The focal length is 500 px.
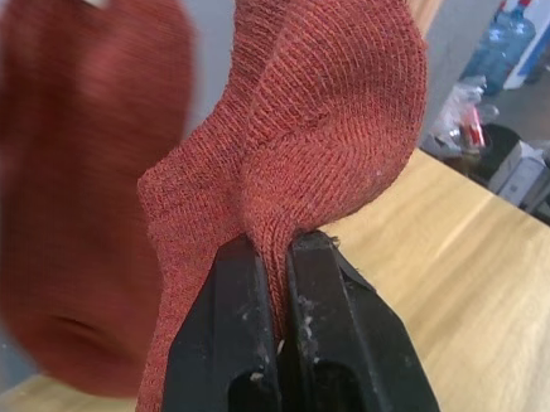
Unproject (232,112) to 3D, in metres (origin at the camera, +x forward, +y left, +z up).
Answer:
(0.114, 0.010, 0.021)

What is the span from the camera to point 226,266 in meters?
0.082

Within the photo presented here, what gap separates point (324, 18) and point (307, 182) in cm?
3.1

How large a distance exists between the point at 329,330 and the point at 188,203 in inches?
2.55

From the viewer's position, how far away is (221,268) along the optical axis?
0.267 feet

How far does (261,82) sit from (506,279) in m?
0.384

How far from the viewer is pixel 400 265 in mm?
413

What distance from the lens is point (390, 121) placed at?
10.5 centimetres

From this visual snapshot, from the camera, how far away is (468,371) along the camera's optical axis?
0.355 m

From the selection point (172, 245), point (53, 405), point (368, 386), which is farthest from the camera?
point (53, 405)

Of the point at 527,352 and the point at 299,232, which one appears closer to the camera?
the point at 299,232

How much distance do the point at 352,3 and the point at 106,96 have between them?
86mm

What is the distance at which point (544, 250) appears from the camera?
17.82 inches

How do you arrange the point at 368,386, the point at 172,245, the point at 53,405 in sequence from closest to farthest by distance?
the point at 368,386
the point at 172,245
the point at 53,405

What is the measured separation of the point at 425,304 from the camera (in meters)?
0.390

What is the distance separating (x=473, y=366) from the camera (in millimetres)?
359

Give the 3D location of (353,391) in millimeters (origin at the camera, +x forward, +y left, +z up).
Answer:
(61, -9, -22)

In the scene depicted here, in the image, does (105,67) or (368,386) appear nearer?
(368,386)

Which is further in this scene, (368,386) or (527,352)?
(527,352)

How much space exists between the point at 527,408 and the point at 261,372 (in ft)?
1.136

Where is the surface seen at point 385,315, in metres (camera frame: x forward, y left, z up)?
(0.074, -0.016, -0.016)

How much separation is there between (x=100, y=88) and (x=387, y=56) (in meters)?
0.089

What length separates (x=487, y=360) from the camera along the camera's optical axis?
1.198ft
